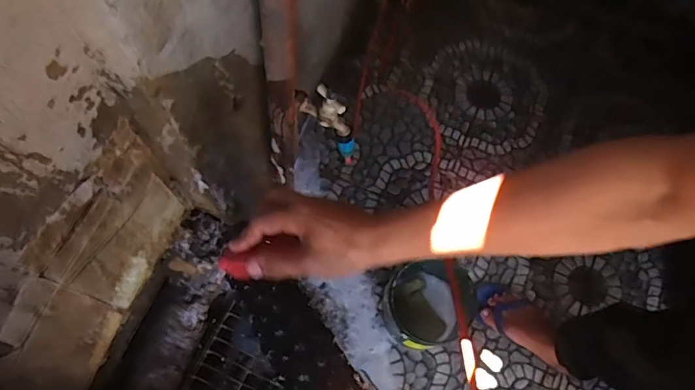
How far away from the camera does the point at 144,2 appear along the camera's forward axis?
1.427 feet

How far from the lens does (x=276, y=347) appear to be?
45.2 cm

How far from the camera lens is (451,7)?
1510mm

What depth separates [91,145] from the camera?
0.583 metres

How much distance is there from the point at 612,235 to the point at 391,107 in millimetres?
1003

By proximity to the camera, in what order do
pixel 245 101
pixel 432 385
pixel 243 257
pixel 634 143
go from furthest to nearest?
pixel 432 385, pixel 245 101, pixel 243 257, pixel 634 143

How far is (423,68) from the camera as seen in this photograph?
1394mm

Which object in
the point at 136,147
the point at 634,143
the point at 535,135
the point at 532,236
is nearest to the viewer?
the point at 634,143

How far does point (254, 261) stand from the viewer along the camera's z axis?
19.35 inches

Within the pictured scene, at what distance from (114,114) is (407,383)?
0.815 m

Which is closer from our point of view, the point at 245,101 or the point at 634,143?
the point at 634,143

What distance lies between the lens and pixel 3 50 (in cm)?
42.4

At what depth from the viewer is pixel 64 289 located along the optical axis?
653 millimetres

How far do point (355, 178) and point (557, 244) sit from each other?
85.1 cm

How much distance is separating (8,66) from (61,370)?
1.476 ft

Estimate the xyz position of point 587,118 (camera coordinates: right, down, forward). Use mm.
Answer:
(598, -191, 1247)

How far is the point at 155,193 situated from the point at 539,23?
1.234m

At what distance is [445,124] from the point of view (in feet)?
4.345

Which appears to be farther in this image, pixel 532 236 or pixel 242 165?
pixel 242 165

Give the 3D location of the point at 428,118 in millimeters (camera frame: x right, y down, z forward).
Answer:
(217, -206, 1346)

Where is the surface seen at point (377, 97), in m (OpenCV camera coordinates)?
(0.082, -0.265, 1.360)

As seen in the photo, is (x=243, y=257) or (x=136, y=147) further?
(x=136, y=147)
